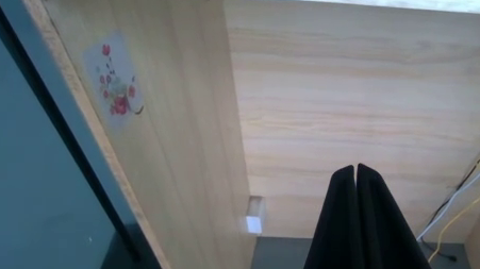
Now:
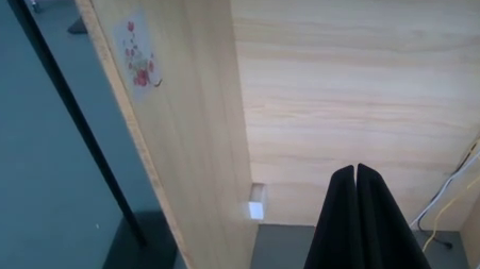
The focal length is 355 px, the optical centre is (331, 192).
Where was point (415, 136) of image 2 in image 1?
[419, 149]
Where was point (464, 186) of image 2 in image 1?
[469, 199]
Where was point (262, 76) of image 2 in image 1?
[259, 87]
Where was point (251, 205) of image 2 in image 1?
[249, 219]
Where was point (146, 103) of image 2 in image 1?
[126, 131]
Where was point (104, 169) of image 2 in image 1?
[96, 183]
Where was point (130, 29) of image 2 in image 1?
[105, 53]
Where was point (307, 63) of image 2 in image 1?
[305, 74]
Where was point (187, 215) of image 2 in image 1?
[176, 243]
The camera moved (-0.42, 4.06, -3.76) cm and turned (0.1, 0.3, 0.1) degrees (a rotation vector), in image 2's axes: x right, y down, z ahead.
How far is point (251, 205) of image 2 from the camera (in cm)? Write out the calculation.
In image 1: (249, 219)
Lens distortion: small
Corrected for the turn = (249, 219) rotated by (-0.1, -0.3, -0.1) degrees = (247, 220)
Shift in y = 220 − 205 = 15 px
Pixels from centre = 220 − 192 = 28 px
Depth = (focal length × move down − pixels from centre × move ahead) / shift = (355 × 4.06 − 28 × (-3.76)) / 15 = (1441.3 − (-105.28)) / 15 = 1546.58 / 15 = 103.1 cm
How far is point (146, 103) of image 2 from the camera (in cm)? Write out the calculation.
In image 1: (126, 131)
Lens distortion: small
Corrected for the turn = (126, 131) rotated by (-0.1, -0.3, -0.1) degrees = (123, 132)
Shift in y = 132 − 103 = 29 px
Pixels from centre = 132 − 192 = -60 px
Depth = (focal length × move down − pixels from centre × move ahead) / shift = (355 × 4.06 − (-60) × (-3.76)) / 29 = (1441.3 − 225.6) / 29 = 1215.7 / 29 = 41.9 cm
